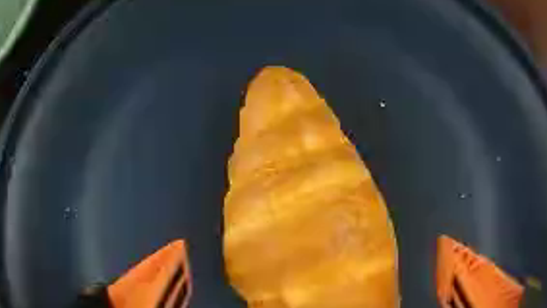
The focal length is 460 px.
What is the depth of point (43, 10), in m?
0.219
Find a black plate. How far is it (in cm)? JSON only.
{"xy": [120, 132], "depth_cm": 20.9}
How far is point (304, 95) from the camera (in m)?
0.183
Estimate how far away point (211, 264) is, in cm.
21.0
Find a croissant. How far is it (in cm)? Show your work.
Pixel: (308, 227)
Edge pixels: (224, 243), (392, 237)
Span in pixels = √((392 − 224)² + (243 − 237)²) = 168 px
Physical span ≈ 6.5 cm
Depth = focal length × physical span / span in pixels = 460 × 6.5 / 168 = 17.8 cm
